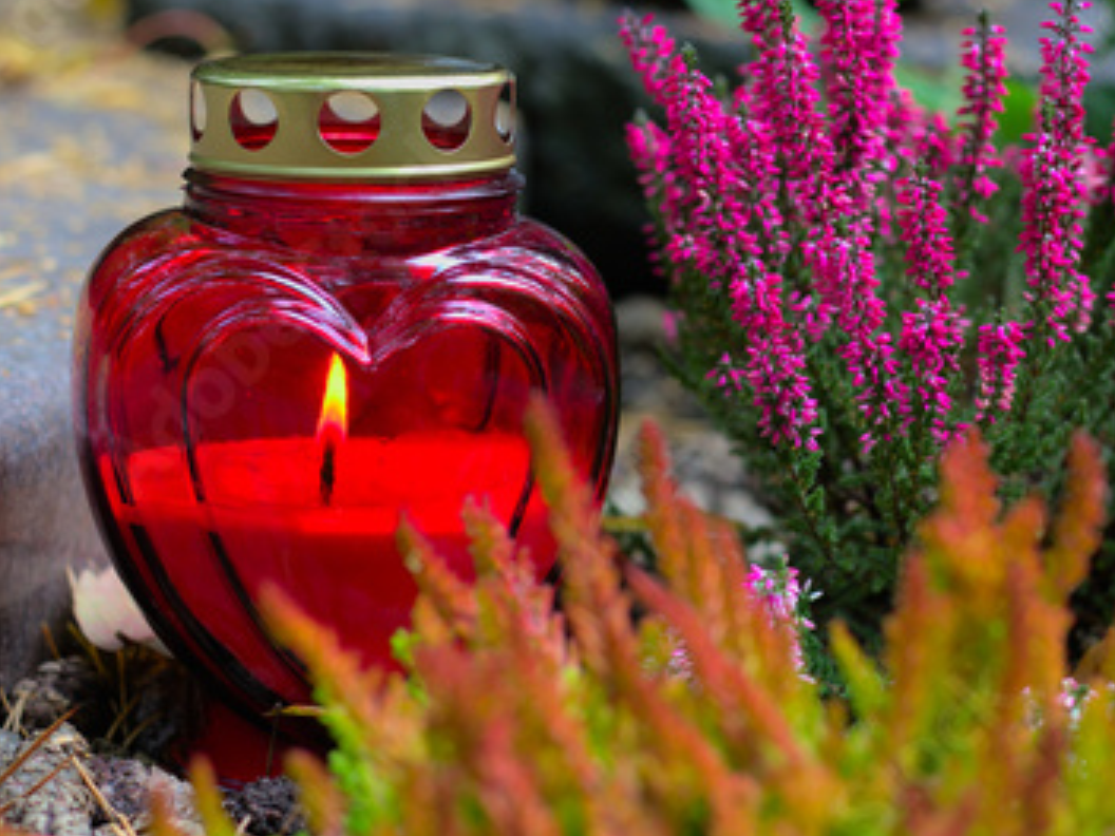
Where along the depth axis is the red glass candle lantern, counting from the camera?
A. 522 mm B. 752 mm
A.
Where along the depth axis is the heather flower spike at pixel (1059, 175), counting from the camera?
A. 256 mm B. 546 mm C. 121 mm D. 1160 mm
B.
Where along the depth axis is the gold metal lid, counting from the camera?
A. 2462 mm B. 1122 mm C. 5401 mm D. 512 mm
D.
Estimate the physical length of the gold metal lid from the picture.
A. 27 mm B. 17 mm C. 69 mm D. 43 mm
C.
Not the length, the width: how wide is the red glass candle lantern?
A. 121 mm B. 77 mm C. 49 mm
A.
